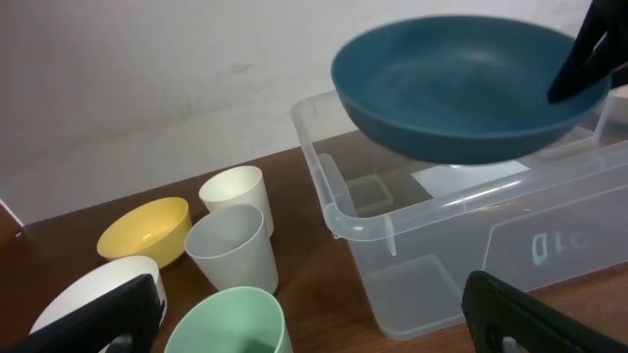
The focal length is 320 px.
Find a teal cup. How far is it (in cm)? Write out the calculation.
Position in the image: (234, 324)
Endpoints: (182, 319), (284, 319)
Apparent span = 284 − 182 = 102 px
Real span ≈ 7.0 cm
Depth = focal length × real span / apparent span = 320 × 7.0 / 102 = 22.0 cm
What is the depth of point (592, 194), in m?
0.200
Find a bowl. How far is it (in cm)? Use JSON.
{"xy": [149, 230], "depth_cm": 46.3}
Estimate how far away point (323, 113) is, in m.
0.394
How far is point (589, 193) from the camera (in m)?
0.199
